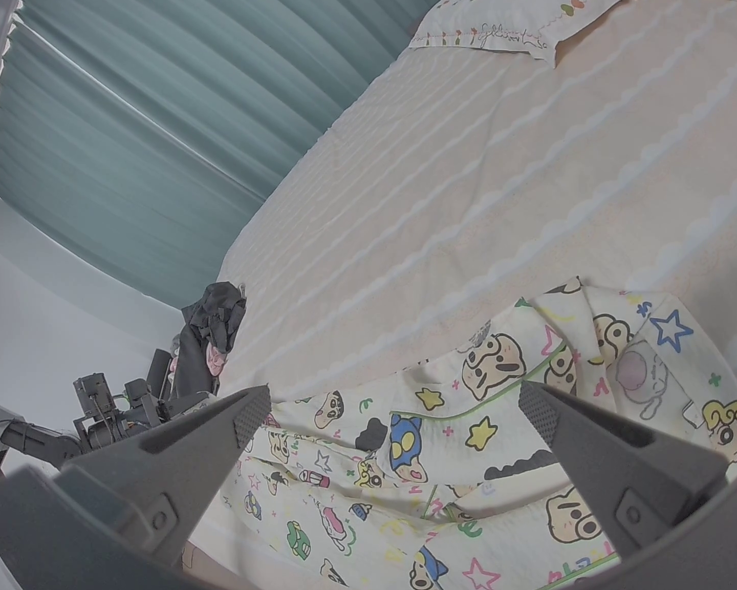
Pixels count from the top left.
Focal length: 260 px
Let me know whether the spot at (455, 188) is farther from the camera than 10 centimeters. Write 1 for yes and 0 for no.
1
Along the viewing direction, how far away is the spot at (153, 333)?
214 centimeters
Guess how far the spot at (350, 444) is from the lens.
25 centimeters
I'd like the distance from the camera to the spot at (327, 391).
33 centimeters
Need to know the nearer one: the spot at (532, 94) or the spot at (385, 150).
the spot at (532, 94)
distance camera the spot at (443, 359)
22 centimeters
